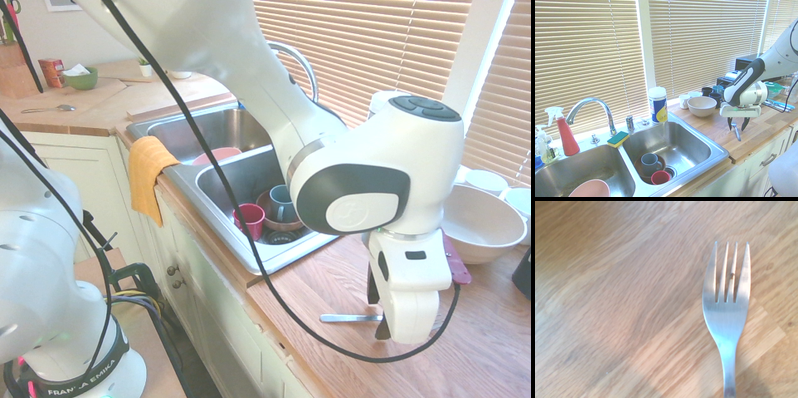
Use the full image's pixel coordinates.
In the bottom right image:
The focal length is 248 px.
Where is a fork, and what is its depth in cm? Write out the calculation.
Position in the image: (726, 307)
Edges: (704, 317), (745, 320)
Apparent size = √((745 - 704)² + (320 - 317)²) = 41 px
Physical size ≈ 2.5 cm
Depth = focal length × physical size / apparent size = 248 × 2.5 / 41 = 15.1 cm
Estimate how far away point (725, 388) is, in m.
0.144
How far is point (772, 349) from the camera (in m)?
0.150
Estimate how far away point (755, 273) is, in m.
0.155
